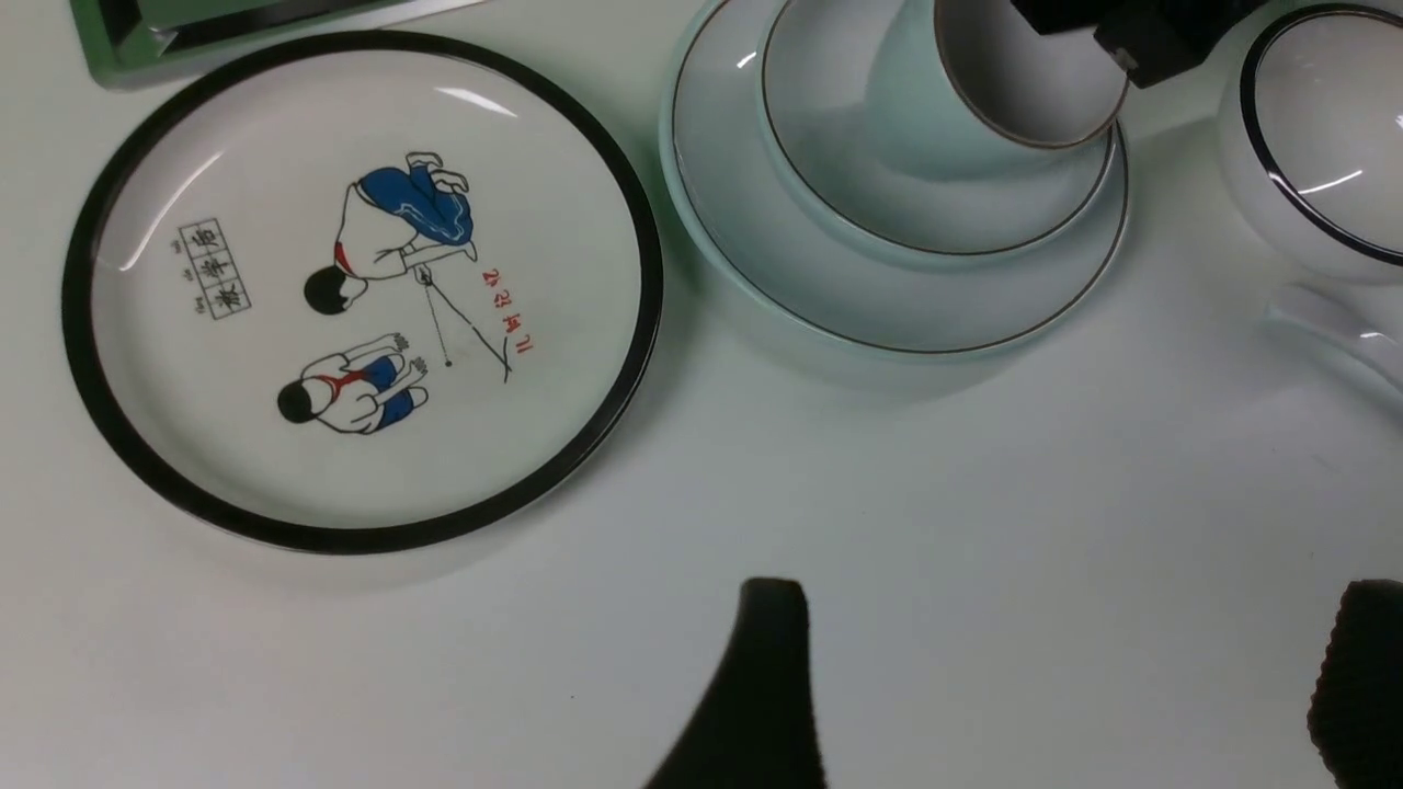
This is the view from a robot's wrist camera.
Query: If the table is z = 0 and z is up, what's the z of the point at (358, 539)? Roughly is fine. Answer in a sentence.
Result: It's 1 in up.
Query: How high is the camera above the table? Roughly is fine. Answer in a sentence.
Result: It's 13 in up.
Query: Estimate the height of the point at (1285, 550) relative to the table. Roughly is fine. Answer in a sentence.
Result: It's 0 in up.
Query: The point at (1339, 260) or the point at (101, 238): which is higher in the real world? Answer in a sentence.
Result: It's the point at (1339, 260).
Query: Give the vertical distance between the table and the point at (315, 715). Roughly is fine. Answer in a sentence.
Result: Its height is 0 in.
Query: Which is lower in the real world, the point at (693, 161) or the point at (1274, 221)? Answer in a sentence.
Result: It's the point at (693, 161).
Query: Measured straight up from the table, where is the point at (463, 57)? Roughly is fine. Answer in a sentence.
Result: Its height is 1 in.
